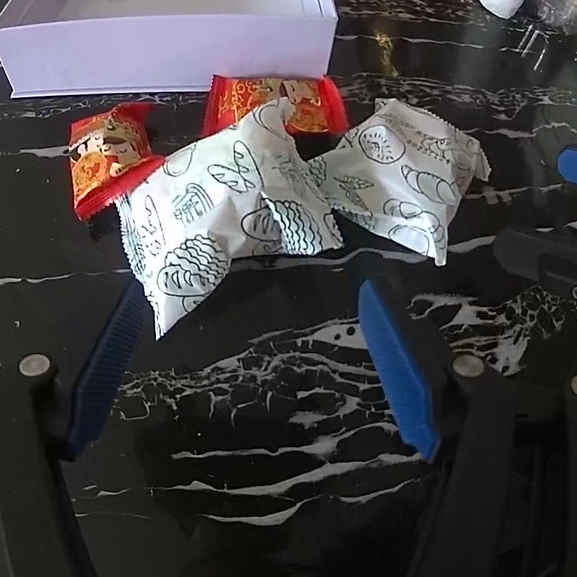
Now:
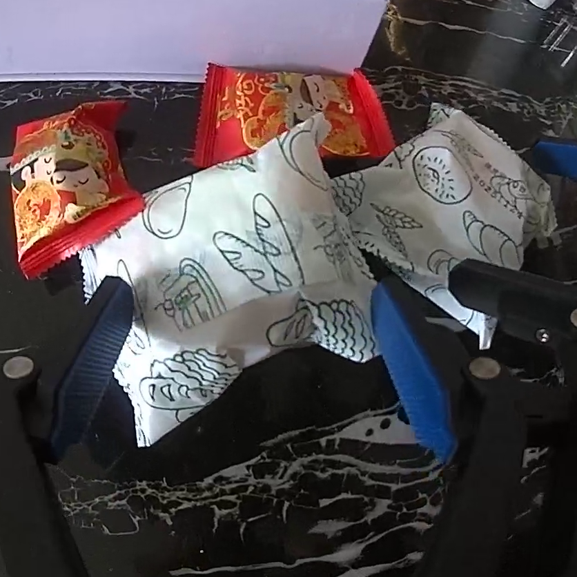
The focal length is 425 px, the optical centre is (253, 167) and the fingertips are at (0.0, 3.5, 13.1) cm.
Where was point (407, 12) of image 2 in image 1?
[375, 32]
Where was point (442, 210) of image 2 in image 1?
[385, 168]
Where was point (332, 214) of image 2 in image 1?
[288, 153]
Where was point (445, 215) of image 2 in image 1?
[388, 172]
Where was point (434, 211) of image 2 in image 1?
[379, 171]
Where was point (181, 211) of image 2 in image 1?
[188, 159]
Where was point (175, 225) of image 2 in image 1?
[184, 167]
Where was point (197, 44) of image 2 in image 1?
[205, 63]
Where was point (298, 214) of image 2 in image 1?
[262, 150]
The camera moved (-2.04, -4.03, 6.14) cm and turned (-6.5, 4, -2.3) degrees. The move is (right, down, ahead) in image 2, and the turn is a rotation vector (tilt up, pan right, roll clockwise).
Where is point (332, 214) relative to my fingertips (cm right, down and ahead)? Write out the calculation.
In image 1: (288, 153)
Lens distortion: small
Corrected for the turn = (288, 153) rotated by (6.5, -4, 2.3) degrees = (260, 105)
Shift in y = 105 - 214 = -109 px
Pixels from centre = 105 - 167 = -62 px
Depth = (focal length × move down - pixels from centre × move ahead) / shift = (425 × (-4.03) - (-62) × 6.14) / (-109) = (-1712.75 - (-380.68)) / (-109) = -1332.07 / (-109) = 12.2 cm
Right of the camera = (x - centre x) × depth / focal length = (332 - 253) × 12.2 / 425 = 2.3 cm
Down from the camera = (y - centre y) × depth / focal length = (214 - 167) × 12.2 / 425 = 1.3 cm
From the fingertips = (right, down, depth) - fingertips = (2.3, 1.3, 12.2) - (0.0, 3.5, 13.1) = (2.3, -2.2, -0.9) cm
Between the fingers? no
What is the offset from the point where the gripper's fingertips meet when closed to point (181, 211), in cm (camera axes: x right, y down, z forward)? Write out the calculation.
In image 1: (188, 159)
Lens distortion: small
Corrected for the turn = (188, 159) rotated by (6.5, -4, 2.3) degrees = (158, 107)
Shift in y = 107 - 211 = -104 px
Pixels from centre = 107 - 167 = -60 px
Depth = (focal length × move down - pixels from centre × move ahead) / shift = (425 × (-4.03) - (-60) × 6.14) / (-104) = (-1712.75 - (-368.4)) / (-104) = -1344.35 / (-104) = 12.9 cm
Right of the camera = (x - centre x) × depth / focal length = (181 - 253) × 12.9 / 425 = -2.2 cm
Down from the camera = (y - centre y) × depth / focal length = (211 - 167) × 12.9 / 425 = 1.3 cm
From the fingertips = (right, down, depth) - fingertips = (-2.2, 1.3, 12.9) - (0.0, 3.5, 13.1) = (-2.2, -2.2, -0.2) cm
Between the fingers? no
